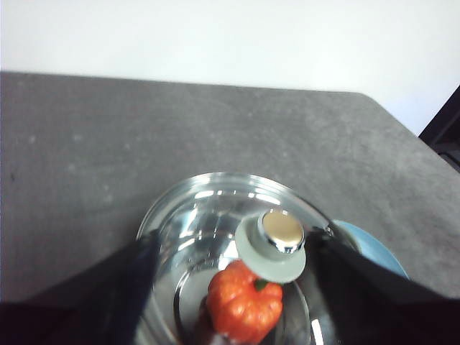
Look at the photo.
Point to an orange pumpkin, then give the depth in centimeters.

[240, 305], 31.2 centimetres

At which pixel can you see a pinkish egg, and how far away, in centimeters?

The camera can't see the pinkish egg from here.

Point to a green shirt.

I can't spot any green shirt.

